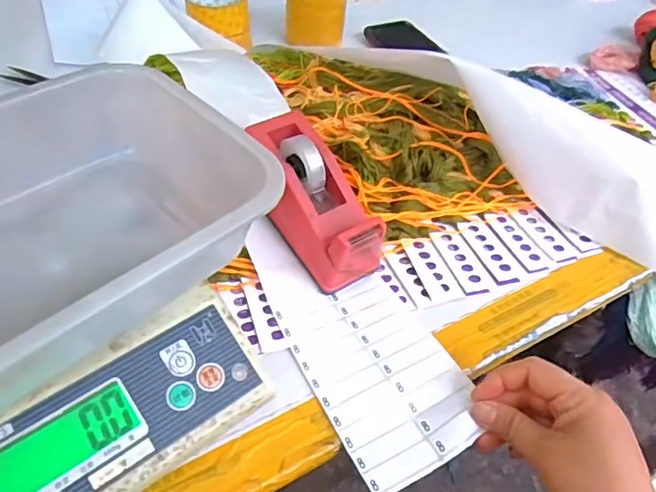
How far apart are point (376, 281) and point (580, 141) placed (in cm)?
21.9

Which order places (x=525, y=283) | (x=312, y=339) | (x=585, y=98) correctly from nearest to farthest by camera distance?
(x=312, y=339)
(x=525, y=283)
(x=585, y=98)

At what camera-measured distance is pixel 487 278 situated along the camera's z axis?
1.597ft

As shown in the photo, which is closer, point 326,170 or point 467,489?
point 326,170

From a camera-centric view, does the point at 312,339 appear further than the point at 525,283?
No

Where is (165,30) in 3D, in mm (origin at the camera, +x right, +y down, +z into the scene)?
(-200, -265, 674)

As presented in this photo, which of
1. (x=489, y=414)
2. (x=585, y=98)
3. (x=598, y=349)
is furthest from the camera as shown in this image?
(x=598, y=349)

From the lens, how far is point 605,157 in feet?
1.585

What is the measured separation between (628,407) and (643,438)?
6.9 cm

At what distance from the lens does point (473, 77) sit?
490 mm

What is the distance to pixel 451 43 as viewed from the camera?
896mm

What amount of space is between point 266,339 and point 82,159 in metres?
0.206

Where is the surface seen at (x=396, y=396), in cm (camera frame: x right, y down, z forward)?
(5.0, 10.9, 39.8)

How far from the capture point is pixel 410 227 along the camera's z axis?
51.6 cm

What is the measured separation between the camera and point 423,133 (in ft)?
1.829

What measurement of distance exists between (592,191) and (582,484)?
0.915ft

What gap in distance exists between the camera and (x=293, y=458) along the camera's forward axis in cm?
37.0

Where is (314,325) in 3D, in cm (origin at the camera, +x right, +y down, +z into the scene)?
(-1.1, 6.4, 44.2)

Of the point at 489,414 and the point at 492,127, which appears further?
the point at 492,127

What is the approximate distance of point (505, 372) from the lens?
36.9cm

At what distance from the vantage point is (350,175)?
20.31 inches

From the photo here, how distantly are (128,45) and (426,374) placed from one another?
1.703 ft

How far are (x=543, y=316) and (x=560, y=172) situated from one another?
0.450 feet
